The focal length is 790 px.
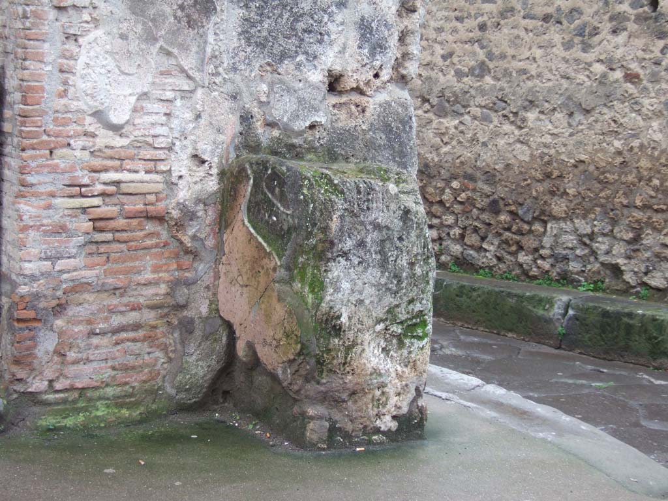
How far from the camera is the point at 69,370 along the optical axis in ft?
10.1

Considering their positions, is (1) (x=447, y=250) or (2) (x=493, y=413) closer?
(2) (x=493, y=413)

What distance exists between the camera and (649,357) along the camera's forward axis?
575 cm

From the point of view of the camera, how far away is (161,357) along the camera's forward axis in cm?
331

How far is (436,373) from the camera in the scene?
13.9ft

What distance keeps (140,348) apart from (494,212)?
4.74 metres

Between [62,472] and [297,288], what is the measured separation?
104 cm

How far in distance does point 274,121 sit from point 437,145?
14.9 ft

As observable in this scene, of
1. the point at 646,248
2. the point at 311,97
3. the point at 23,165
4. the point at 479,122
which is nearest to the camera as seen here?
the point at 23,165

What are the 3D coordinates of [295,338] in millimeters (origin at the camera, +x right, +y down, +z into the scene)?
(-145, 329, 2928)

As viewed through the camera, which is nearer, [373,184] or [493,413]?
[373,184]

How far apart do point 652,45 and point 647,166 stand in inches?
36.5

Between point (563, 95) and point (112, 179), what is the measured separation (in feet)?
15.5

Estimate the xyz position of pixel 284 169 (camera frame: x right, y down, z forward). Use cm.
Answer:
(-19, -31, 302)

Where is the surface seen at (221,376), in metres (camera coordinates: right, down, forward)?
(-0.49, 0.55, 3.45)

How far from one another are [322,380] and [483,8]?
5306mm

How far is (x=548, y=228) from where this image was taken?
6.84 m

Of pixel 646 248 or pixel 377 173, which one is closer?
pixel 377 173

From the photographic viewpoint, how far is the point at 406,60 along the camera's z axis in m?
3.59

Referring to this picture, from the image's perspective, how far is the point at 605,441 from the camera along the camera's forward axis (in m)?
3.47

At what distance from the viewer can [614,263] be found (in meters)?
6.39

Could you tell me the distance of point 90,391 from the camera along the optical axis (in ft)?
10.3

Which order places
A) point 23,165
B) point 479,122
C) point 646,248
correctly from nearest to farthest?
point 23,165, point 646,248, point 479,122
